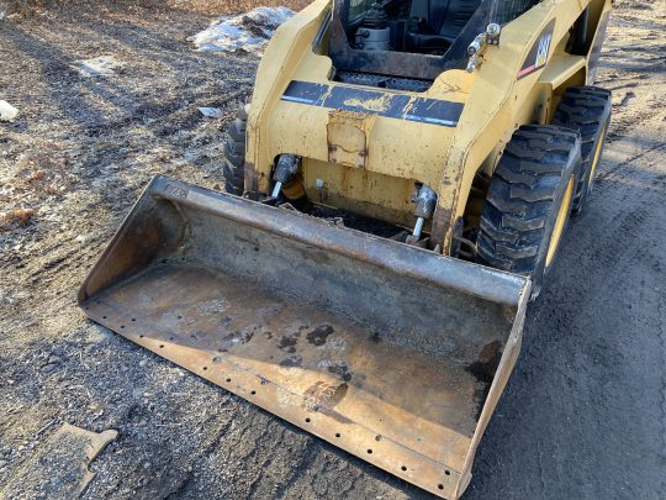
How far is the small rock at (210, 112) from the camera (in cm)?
672.7
